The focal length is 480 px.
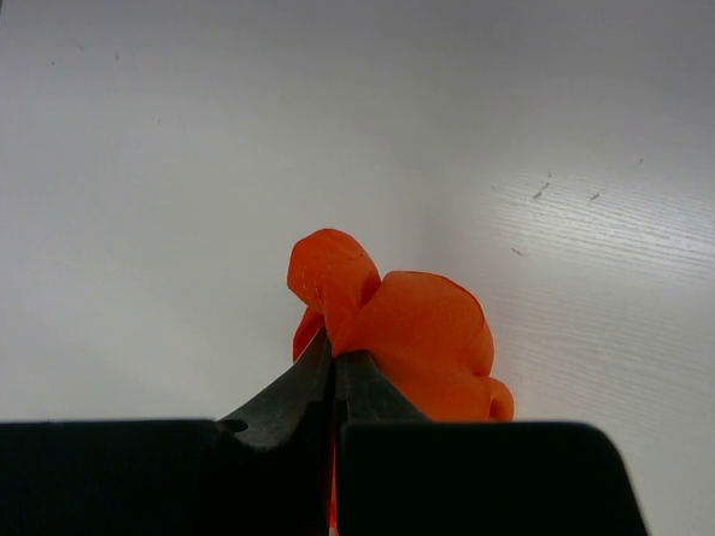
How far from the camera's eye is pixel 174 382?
48.7cm

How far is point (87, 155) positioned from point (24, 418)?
12.03 inches

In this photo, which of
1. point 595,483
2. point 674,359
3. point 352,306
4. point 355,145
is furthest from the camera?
point 355,145

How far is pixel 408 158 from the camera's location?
43.8cm

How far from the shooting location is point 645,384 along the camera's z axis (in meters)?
0.382

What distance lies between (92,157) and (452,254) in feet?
1.336

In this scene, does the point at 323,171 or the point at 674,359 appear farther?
the point at 323,171

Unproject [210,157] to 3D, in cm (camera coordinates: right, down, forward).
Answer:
(-15.1, -11.4, 48.7)

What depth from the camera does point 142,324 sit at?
0.500 metres

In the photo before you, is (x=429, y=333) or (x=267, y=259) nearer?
(x=429, y=333)

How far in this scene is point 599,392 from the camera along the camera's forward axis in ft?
1.279

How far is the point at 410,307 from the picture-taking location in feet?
0.450

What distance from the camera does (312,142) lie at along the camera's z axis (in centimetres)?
46.1

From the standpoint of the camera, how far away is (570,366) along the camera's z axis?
0.396 m

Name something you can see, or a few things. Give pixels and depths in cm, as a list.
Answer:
- orange t-shirt (421, 341): 13.9 cm

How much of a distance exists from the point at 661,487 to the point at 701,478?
0.097ft

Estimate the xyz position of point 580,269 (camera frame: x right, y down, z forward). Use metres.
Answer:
(0.187, 0.001, 0.398)

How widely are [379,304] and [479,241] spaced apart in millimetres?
307
